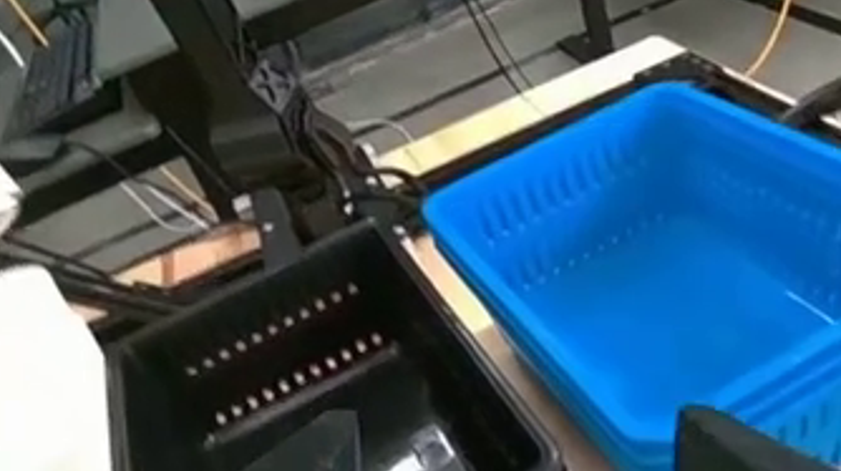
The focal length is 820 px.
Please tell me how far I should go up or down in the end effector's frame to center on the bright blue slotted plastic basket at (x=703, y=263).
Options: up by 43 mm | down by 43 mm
down by 43 mm
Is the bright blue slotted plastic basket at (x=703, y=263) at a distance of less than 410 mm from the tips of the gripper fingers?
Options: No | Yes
Yes
